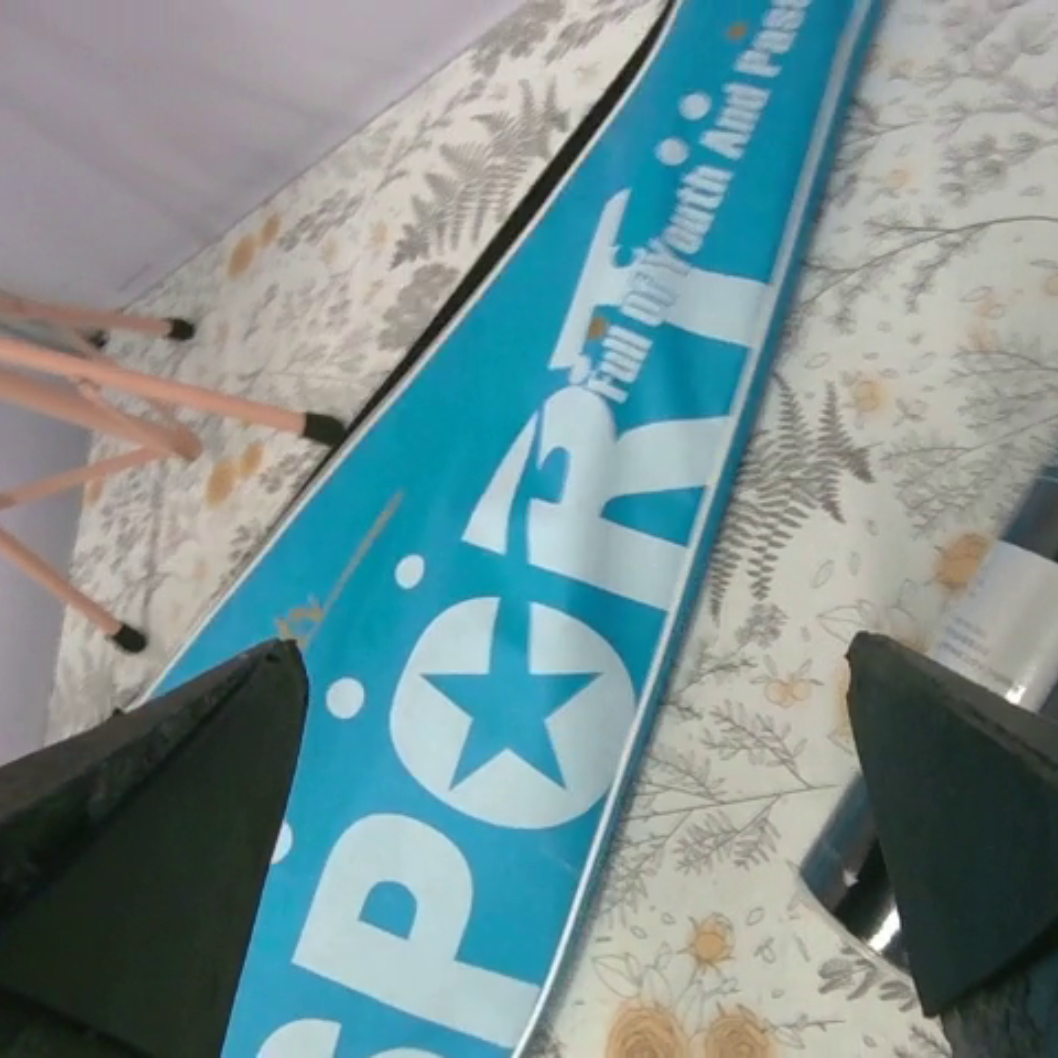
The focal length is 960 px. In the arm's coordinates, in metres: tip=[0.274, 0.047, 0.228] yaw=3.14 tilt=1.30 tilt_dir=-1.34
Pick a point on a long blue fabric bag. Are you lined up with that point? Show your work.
Long blue fabric bag: pixel (490, 545)
Where the gripper would land if it went straight down: (1021, 766)
Offset right in the image ≈ -0.188 m
Offset up in the image ≈ 0.103 m
Image right, in the arm's axes = (cos(yaw), sin(yaw)) = (cos(3.14), sin(3.14)) = (-1.000, 0.002)
Image up, in the arm's axes = (-sin(yaw), cos(yaw)) = (-0.002, -1.000)
Move = offset right · image right + offset up · image up = -0.188 · (-1.000, 0.002) + 0.103 · (-0.002, -1.000) = (0.188, -0.103) m
Goal = tip + move = (0.274, 0.047) + (0.188, -0.103) = (0.462, -0.056) m
Distance to move = √(0.188² + (-0.103)²) = 0.214 m
Lined up (within 0.02 m)? 0.214 ≥ 0.02, so no
